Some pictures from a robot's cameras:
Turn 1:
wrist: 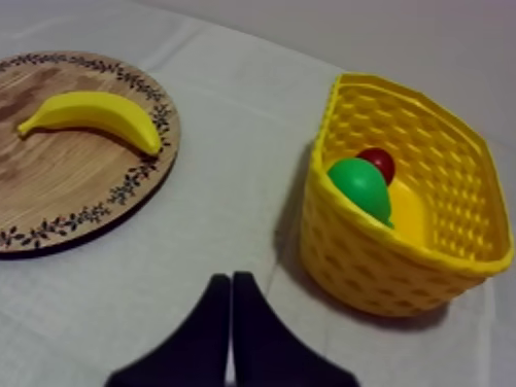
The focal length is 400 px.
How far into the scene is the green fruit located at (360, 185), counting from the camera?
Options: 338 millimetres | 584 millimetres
338 millimetres
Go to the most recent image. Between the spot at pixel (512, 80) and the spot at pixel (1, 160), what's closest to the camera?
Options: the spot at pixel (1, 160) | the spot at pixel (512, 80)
the spot at pixel (1, 160)
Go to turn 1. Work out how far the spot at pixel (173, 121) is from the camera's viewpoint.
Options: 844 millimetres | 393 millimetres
393 millimetres
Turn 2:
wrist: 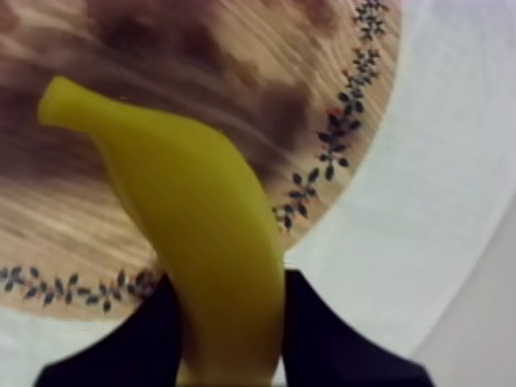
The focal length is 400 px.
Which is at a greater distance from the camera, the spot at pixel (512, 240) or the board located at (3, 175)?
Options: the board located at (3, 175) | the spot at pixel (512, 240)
the spot at pixel (512, 240)
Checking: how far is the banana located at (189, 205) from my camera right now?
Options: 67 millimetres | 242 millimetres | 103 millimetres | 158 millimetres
103 millimetres
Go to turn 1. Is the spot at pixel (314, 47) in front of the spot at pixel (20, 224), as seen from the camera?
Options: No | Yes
No
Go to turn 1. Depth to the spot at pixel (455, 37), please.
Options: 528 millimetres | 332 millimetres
528 millimetres
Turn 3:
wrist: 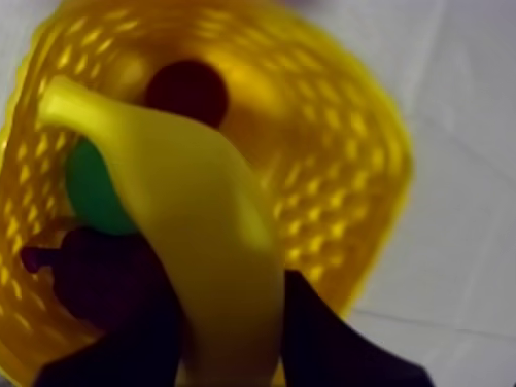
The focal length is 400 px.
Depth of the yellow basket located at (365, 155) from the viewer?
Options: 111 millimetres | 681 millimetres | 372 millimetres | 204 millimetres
204 millimetres
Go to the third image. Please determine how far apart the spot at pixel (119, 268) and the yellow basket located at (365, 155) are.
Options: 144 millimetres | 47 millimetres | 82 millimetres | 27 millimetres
144 millimetres
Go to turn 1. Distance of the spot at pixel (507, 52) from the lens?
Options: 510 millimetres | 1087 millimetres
510 millimetres
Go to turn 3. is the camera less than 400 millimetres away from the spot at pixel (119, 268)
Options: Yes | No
Yes
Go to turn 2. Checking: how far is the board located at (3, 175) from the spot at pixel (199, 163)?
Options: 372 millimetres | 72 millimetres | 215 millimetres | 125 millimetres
125 millimetres
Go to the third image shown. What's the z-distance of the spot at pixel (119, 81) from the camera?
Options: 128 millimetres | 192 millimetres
192 millimetres
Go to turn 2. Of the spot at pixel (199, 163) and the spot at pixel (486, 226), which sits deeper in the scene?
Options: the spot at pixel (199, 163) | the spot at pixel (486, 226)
the spot at pixel (486, 226)
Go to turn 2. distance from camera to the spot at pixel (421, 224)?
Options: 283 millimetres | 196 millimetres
283 millimetres
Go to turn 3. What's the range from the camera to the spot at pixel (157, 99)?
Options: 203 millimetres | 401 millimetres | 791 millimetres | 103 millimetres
203 millimetres
